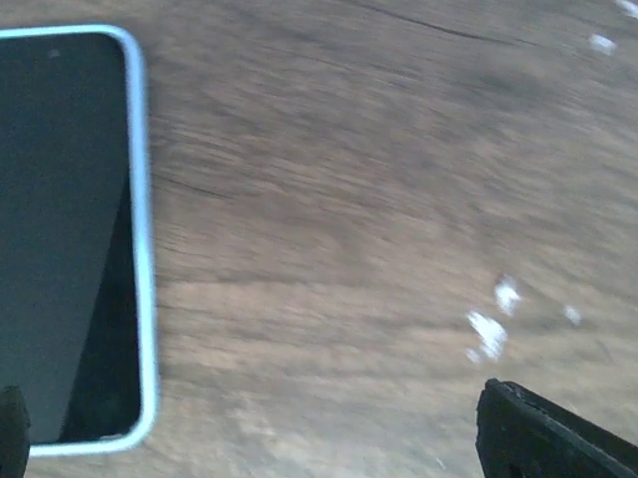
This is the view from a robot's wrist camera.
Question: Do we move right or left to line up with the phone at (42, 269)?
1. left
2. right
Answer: 1. left

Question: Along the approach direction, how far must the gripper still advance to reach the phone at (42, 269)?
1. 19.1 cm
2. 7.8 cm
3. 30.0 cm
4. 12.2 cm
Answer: 2. 7.8 cm

